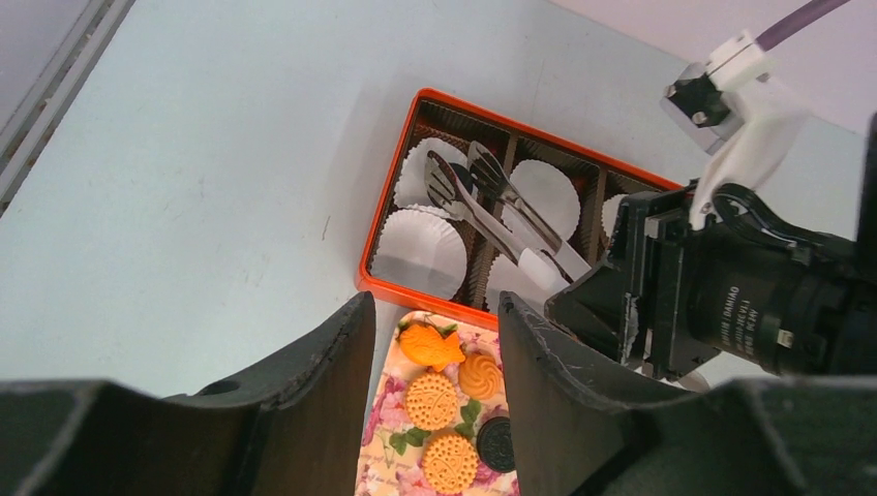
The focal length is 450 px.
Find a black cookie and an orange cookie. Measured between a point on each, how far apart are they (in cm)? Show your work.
Black cookie: pixel (494, 434), depth ≈ 39.1 cm
Orange cookie: pixel (449, 455), depth ≈ 37.8 cm
Gap across the image ≈ 4.2 cm
Depth gap = 39.1 - 37.8 = 1.3 cm
Straight-line distance = √(gap across the image² + depth gap²) = √(4.2² + 1.3²) = 4.4 cm
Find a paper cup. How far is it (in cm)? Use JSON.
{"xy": [418, 262], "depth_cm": 42.6}
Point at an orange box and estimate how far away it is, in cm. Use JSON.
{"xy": [446, 118], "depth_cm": 45.2}
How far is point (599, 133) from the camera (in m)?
0.536
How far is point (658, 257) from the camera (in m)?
0.216
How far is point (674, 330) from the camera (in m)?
0.213
